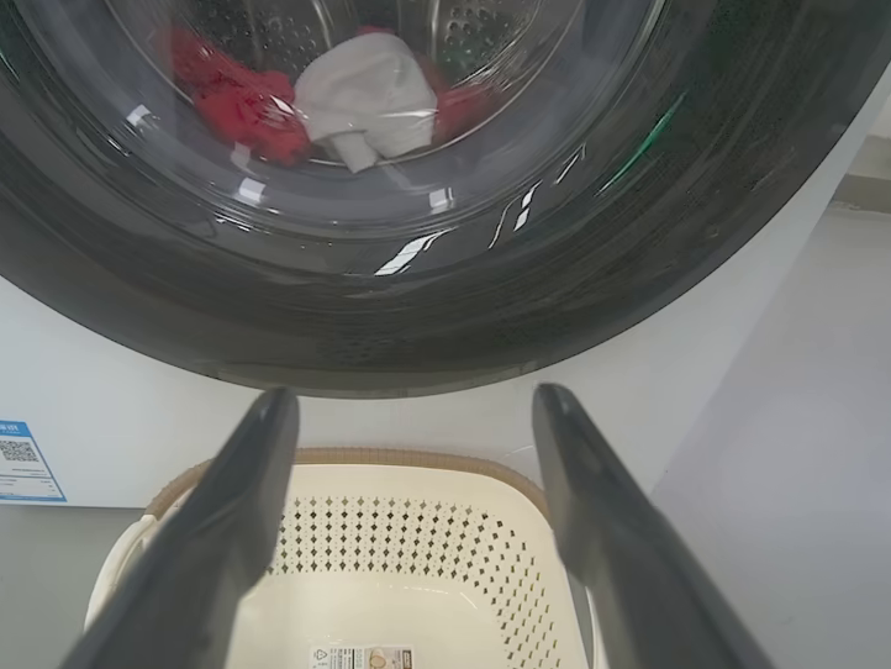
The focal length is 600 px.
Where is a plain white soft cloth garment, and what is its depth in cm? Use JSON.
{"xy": [362, 93], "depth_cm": 38.4}
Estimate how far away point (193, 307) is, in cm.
33.1
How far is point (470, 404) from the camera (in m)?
0.44
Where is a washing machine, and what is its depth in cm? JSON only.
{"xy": [379, 142], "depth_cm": 39.6}
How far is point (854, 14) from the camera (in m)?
0.23
